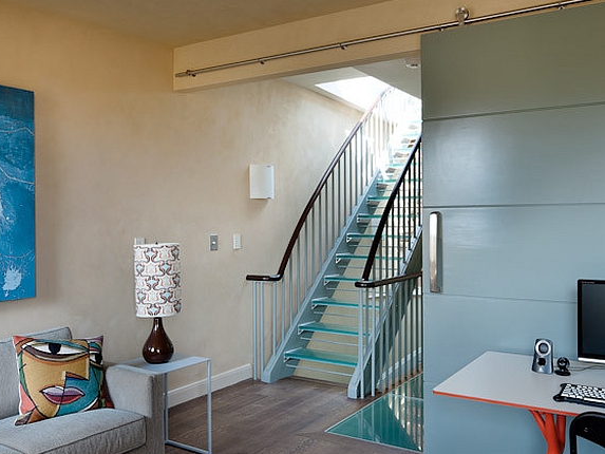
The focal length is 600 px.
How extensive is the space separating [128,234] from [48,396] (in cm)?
146

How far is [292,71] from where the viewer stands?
3811mm

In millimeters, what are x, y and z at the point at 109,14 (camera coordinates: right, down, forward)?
(-1137, -1255, 3661)

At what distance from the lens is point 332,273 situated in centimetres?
590

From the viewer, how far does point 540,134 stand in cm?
289

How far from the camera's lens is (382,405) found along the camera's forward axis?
434 centimetres

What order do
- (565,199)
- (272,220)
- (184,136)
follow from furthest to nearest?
(272,220), (184,136), (565,199)

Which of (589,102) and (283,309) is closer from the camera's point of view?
(589,102)

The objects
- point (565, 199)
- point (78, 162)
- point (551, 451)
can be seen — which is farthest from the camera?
point (78, 162)

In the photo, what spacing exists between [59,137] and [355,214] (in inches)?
133

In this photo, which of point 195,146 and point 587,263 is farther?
point 195,146

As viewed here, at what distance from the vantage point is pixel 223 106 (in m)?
4.88

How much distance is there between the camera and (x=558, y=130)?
2.84 metres

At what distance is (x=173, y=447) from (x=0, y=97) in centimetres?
221

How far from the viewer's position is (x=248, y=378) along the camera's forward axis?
5161 millimetres

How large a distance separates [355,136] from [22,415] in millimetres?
4458

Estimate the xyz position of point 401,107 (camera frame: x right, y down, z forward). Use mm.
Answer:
(1265, -1522, 7611)

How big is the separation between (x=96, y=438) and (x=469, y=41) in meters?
2.62

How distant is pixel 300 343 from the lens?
5.41 meters

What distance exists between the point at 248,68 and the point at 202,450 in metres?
2.43

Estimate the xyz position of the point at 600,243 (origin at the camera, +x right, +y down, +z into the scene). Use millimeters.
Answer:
(1400, 76, 2741)

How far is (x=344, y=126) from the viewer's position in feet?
21.4

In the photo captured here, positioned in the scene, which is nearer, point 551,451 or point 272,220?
point 551,451
